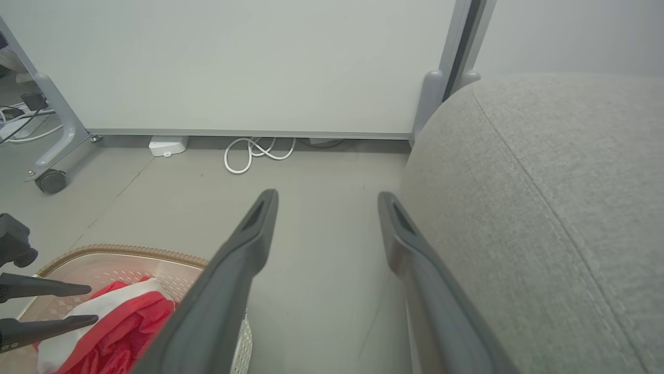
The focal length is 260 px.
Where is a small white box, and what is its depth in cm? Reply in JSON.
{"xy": [166, 145], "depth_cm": 73.5}
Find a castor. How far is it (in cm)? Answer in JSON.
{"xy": [50, 182], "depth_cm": 62.2}
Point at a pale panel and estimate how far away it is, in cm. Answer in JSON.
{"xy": [259, 63], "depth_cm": 56.3}
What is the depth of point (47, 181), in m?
0.615
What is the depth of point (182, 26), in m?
0.518
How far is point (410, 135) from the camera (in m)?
0.673
